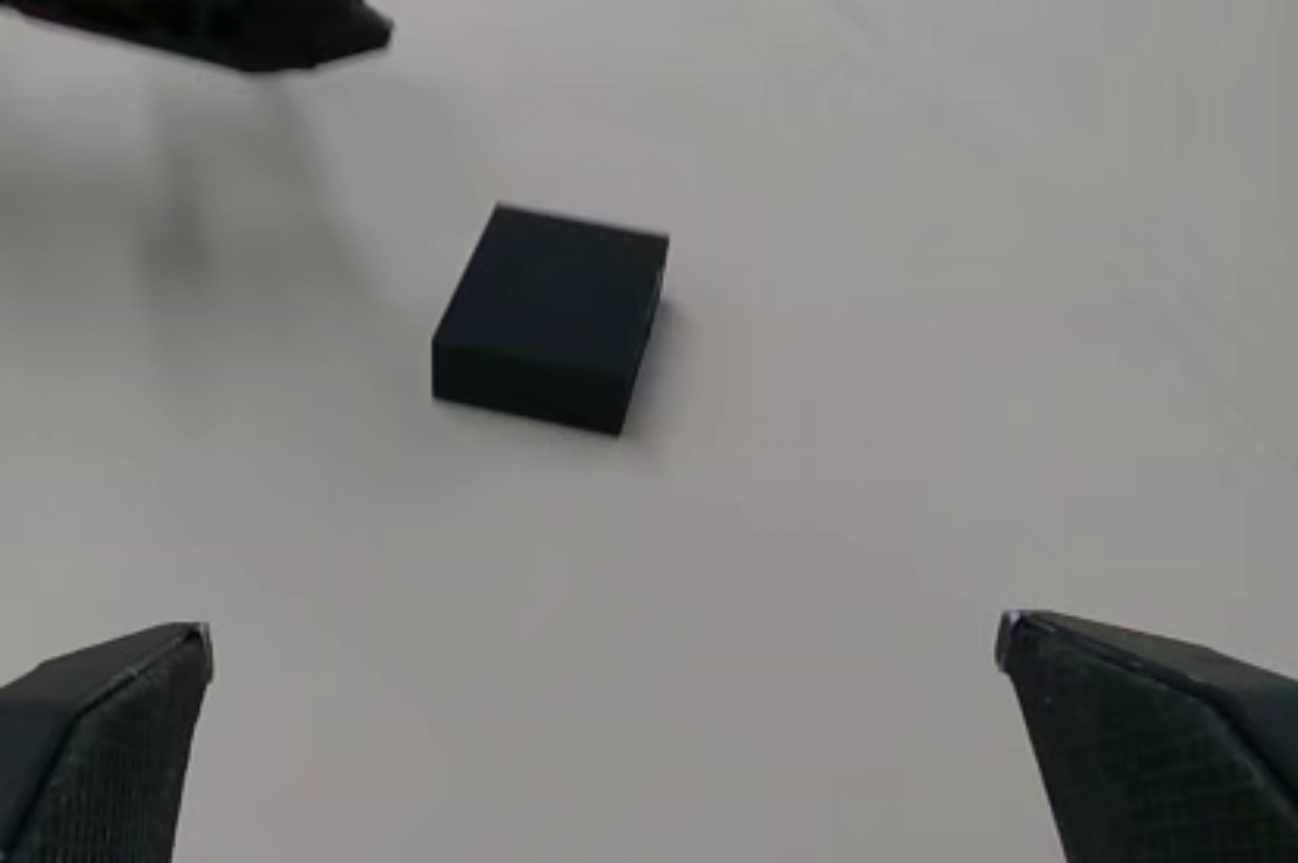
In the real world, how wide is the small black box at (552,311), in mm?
44 mm
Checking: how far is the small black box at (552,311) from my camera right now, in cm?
27.9 cm
